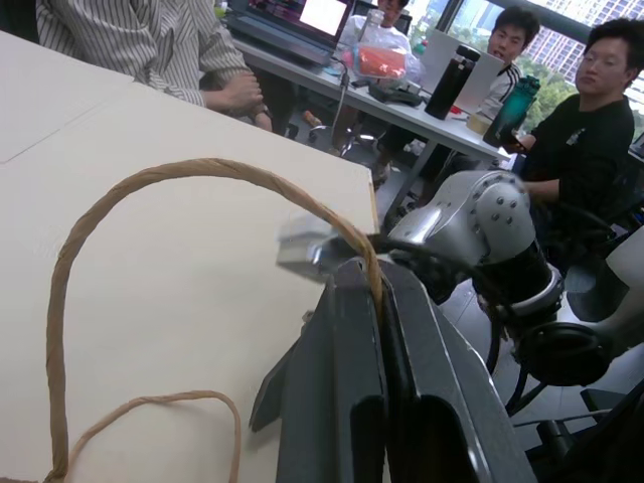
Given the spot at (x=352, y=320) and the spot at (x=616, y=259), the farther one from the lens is the spot at (x=616, y=259).
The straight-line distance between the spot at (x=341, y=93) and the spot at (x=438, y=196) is 78.9 centimetres.
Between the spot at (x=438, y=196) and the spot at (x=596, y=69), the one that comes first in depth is the spot at (x=438, y=196).
